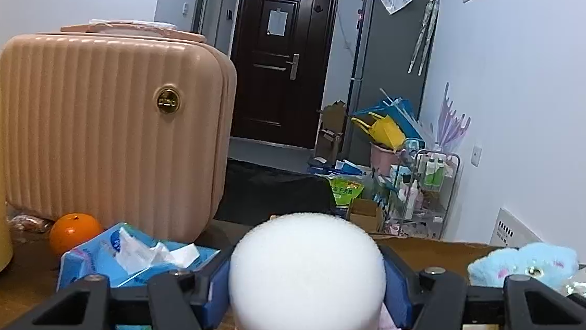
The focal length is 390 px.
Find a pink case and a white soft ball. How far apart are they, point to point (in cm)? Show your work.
Pink case: at (92, 143), depth ~ 38.4 cm
White soft ball: at (306, 275), depth ~ 11.3 cm
Difference in the image plane ~ 24.4 cm
Depth difference = 38.4 - 11.3 = 27.1 cm
Total distance = sqrt(difference in the image plane**2 + depth difference**2) = sqrt(24.4**2 + 27.1**2) = 36.5 cm
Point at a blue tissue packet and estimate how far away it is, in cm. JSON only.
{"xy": [95, 256], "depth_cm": 30.4}
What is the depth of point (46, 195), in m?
0.398
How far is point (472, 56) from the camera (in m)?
1.987
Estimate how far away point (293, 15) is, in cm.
452.1
